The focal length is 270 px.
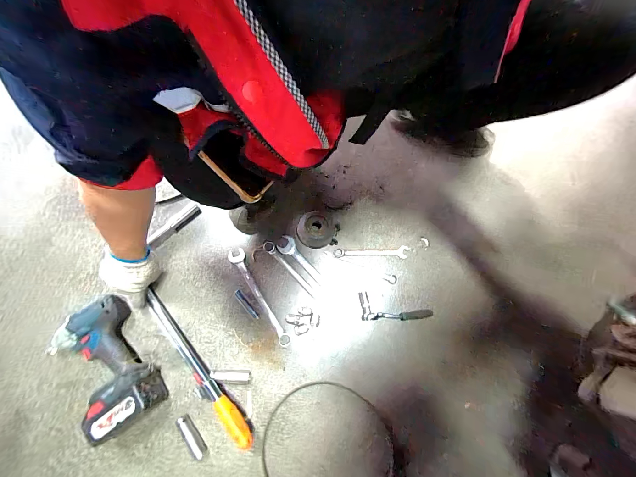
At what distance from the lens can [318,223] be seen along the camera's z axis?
638 mm

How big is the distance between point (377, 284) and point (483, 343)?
259 millimetres

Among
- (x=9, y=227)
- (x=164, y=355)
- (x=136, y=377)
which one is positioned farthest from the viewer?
(x=9, y=227)

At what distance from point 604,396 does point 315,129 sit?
38.4 centimetres

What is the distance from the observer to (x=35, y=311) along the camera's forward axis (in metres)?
0.58

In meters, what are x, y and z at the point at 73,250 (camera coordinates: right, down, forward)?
(-0.560, 0.028, 0.617)

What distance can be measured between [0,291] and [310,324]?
67.8 cm

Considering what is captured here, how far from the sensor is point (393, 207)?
0.68 metres

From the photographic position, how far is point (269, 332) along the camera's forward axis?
58.9cm

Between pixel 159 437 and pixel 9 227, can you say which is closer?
pixel 159 437

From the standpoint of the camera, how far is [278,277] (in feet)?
2.03

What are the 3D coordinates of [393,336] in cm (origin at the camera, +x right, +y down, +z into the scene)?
(16.6, 21.4, 58.8)

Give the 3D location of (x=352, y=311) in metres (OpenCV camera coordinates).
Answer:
(0.078, 0.164, 0.606)

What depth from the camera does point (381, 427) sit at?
1.781ft

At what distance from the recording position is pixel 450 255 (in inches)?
25.59

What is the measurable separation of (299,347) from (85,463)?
443 millimetres

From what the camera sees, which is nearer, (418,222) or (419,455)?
(419,455)

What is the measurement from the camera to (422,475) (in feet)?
1.68

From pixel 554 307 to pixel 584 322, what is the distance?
5.6cm

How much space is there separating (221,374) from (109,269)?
0.30 metres

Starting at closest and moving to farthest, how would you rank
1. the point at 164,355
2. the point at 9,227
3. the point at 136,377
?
the point at 136,377, the point at 164,355, the point at 9,227

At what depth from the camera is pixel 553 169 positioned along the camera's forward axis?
76.2 centimetres
